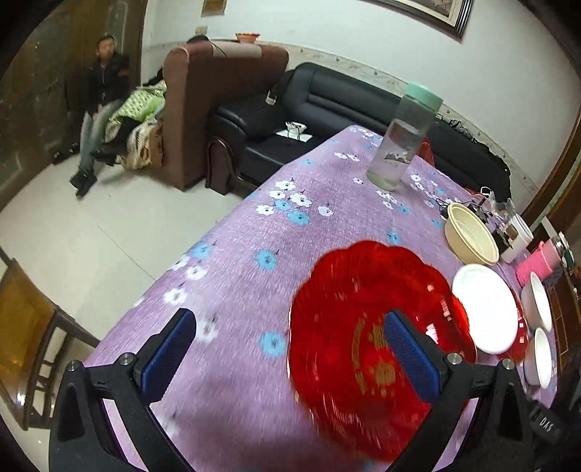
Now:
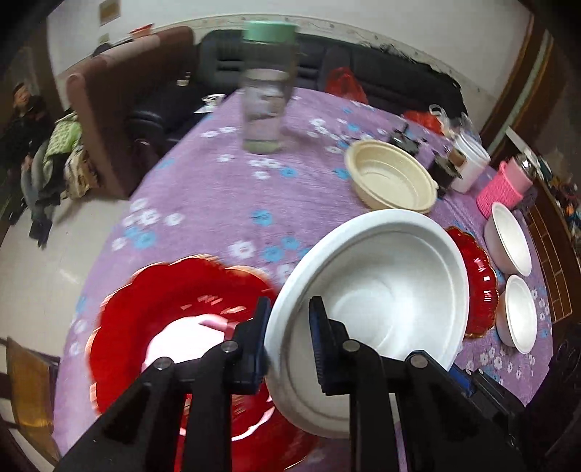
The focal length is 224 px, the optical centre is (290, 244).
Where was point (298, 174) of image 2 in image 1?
[410, 213]
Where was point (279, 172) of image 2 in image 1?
[397, 207]
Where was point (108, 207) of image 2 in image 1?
[161, 190]
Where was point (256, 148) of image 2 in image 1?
[381, 182]
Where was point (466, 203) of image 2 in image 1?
[509, 270]
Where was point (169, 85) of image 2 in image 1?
[257, 98]
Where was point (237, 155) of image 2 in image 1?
[365, 182]
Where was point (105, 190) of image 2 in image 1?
[165, 172]
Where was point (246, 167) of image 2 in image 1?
[375, 194]
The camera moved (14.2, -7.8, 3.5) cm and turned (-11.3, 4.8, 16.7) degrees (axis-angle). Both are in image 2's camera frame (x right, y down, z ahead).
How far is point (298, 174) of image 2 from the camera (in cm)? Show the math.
Same point in image 1: (410, 213)
Lens distortion: too large to triangulate
Depth: about 31.8 cm
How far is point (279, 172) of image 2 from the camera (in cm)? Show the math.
Same point in image 1: (397, 207)
Lens distortion: too large to triangulate
Depth: about 31.4 cm
